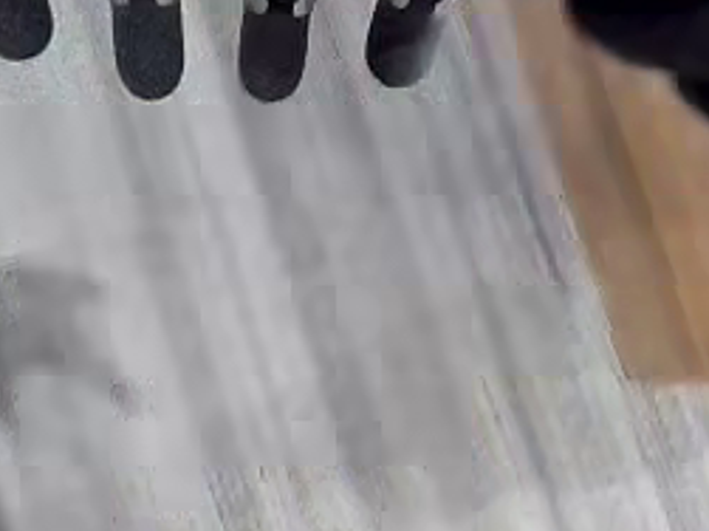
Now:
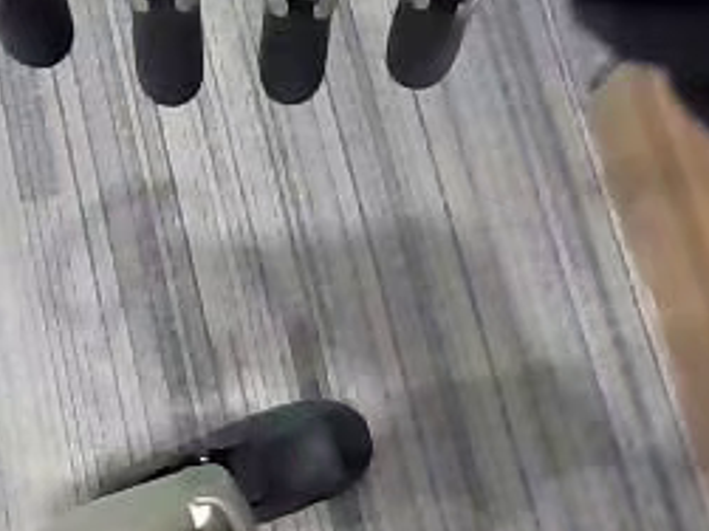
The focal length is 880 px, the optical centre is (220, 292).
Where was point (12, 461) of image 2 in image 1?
out of view
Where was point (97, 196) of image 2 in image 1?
out of view
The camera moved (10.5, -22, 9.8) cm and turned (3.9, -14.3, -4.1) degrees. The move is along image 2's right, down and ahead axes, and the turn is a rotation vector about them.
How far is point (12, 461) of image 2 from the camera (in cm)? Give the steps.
In image 1: out of view, so can't triangulate
Depth ≈ 56.3 cm
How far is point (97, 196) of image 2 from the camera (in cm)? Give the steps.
In image 1: out of view, so can't triangulate
Depth ≈ 60.2 cm
